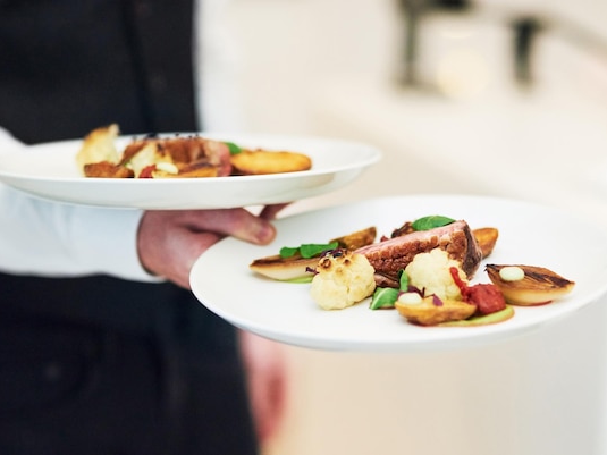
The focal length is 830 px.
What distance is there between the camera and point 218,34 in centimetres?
116

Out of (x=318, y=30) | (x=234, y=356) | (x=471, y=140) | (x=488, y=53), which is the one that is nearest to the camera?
(x=234, y=356)

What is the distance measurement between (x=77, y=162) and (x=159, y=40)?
405 millimetres

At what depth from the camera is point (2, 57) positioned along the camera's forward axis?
959mm

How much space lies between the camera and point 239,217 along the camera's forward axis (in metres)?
0.65

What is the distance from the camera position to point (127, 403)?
1.09 m

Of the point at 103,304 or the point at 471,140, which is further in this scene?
the point at 471,140

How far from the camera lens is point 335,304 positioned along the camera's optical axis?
538 millimetres

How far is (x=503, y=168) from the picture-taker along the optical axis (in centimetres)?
126

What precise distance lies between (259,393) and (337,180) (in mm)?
676

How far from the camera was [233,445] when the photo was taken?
121cm

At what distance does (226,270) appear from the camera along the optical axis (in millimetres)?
602

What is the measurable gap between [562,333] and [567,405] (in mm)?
93

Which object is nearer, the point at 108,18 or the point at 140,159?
the point at 140,159

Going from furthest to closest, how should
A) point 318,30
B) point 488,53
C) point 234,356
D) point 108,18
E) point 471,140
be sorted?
point 318,30
point 488,53
point 471,140
point 234,356
point 108,18

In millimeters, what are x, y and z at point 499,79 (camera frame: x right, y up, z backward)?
(429, 323, -1818)

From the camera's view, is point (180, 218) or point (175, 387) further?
point (175, 387)

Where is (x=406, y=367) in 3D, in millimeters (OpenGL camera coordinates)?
(170, -230, -1367)

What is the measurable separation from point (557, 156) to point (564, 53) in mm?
408

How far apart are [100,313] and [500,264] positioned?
627mm

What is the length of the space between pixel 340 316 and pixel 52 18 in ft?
2.05

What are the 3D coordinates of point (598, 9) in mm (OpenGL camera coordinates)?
(572, 422, -1612)

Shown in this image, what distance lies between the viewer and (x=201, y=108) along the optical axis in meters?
1.17
